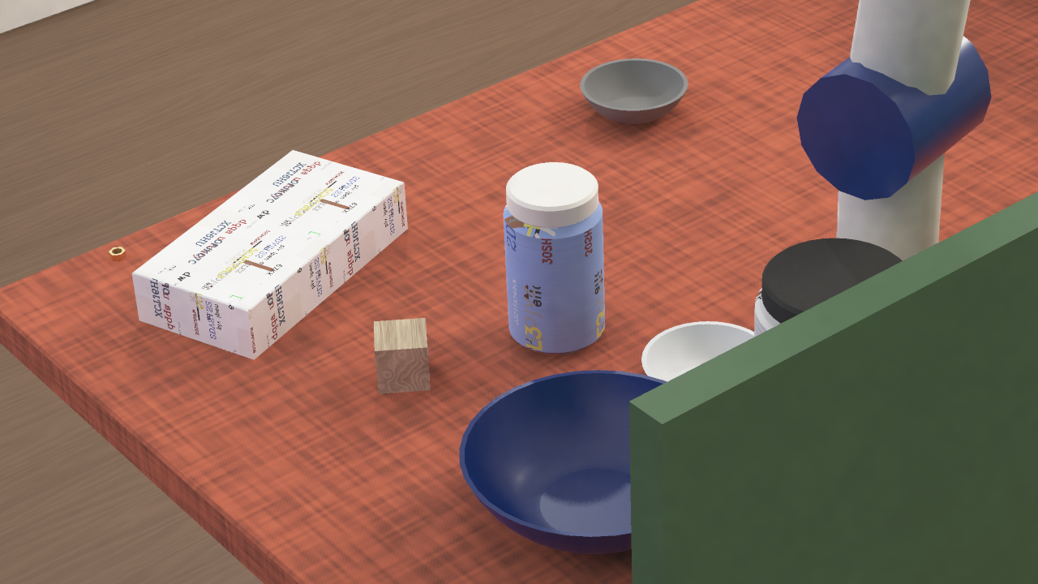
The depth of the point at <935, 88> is 1.34 meters.
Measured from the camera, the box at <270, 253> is 1.52 meters away.
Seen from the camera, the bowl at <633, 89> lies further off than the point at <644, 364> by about 0.31 meters.
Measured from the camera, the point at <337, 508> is 1.37 meters away.
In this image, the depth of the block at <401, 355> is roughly 1.44 meters.
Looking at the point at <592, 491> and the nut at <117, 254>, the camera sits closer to the point at <592, 491>.
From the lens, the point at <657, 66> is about 1.75 meters away.
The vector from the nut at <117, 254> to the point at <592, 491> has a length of 0.41 meters.
